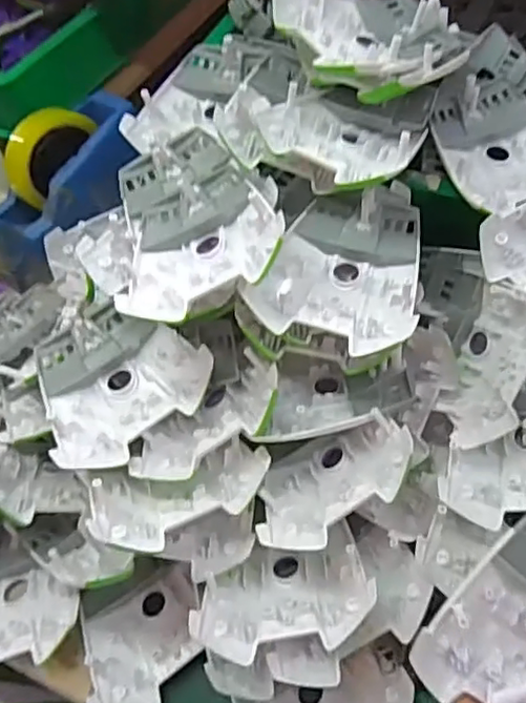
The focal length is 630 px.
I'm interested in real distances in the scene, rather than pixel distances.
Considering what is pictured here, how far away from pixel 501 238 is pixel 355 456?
16.4 cm

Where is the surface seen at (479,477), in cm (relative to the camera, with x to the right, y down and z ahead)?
(13.1, 7.5, 37.5)

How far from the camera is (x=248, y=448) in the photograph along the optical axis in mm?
405

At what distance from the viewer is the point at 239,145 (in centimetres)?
38.5

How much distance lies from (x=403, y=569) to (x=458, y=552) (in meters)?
0.038

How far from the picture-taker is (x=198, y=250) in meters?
0.391

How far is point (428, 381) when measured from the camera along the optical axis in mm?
403

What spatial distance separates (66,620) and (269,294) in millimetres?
259

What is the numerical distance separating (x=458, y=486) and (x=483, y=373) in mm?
71

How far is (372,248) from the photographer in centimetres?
38.5

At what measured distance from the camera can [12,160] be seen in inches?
23.37

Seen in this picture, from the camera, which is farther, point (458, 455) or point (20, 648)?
point (20, 648)

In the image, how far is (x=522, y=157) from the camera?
39.6 cm

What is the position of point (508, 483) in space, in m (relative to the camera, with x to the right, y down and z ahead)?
(0.146, 0.077, 0.366)

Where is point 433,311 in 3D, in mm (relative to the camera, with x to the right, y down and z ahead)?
(119, -28, 424)

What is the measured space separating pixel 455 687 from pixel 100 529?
0.198m

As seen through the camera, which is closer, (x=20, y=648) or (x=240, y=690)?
(x=240, y=690)

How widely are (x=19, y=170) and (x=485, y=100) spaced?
42.3 centimetres

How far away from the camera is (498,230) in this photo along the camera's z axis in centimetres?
36.3

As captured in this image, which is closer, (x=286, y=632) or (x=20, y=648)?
(x=286, y=632)

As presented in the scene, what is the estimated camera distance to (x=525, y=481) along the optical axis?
1.200ft
